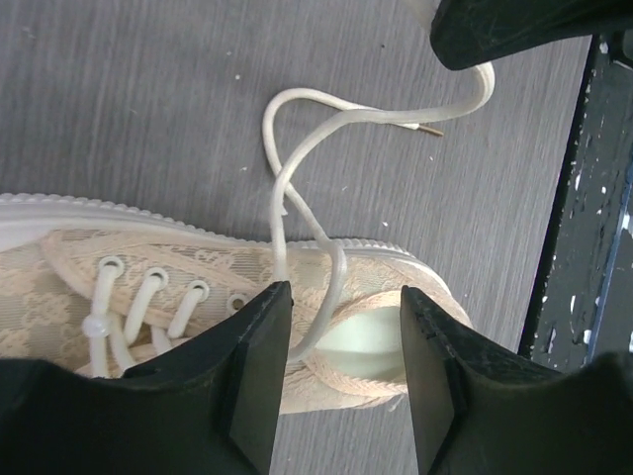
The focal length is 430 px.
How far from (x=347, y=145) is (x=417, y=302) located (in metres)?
0.139

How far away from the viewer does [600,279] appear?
0.315 metres

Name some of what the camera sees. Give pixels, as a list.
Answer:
- white lace [281,187]

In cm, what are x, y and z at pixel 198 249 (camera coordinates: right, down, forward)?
(-4.5, 0.5, 17.1)

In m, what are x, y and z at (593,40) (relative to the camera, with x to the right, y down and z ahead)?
(0.197, -0.140, 0.286)

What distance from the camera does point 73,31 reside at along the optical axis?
0.194 meters

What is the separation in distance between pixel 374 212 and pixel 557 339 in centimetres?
18.4

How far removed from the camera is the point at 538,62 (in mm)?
272

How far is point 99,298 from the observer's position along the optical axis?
0.519 ft

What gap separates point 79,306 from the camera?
6.94 inches

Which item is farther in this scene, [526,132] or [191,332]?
[526,132]

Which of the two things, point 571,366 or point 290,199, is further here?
point 571,366

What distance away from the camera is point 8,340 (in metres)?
0.166

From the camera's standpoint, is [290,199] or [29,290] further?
[290,199]

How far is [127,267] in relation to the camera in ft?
0.541

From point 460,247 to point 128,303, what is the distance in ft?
0.642

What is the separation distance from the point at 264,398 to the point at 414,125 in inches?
7.34

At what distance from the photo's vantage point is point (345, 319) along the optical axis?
175 mm
